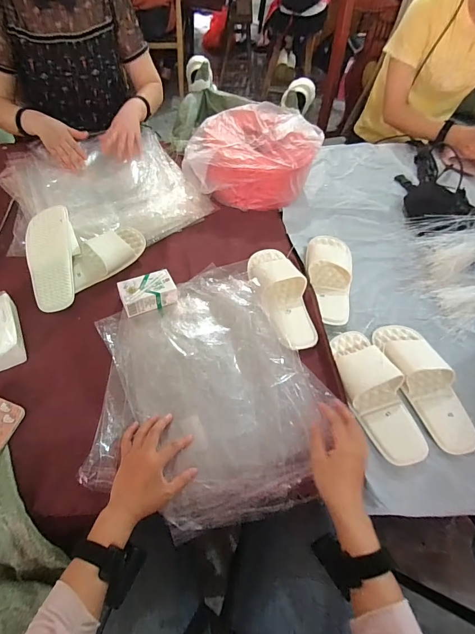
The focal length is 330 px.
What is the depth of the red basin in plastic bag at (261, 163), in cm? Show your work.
Endpoints: (184, 152), (318, 152)
Real size ≈ 34.5 cm
Size in the image = 318 - 184 = 134 px
Depth = focal length · real size / size in the image = 330 · 34.5 / 134 = 85.0 cm
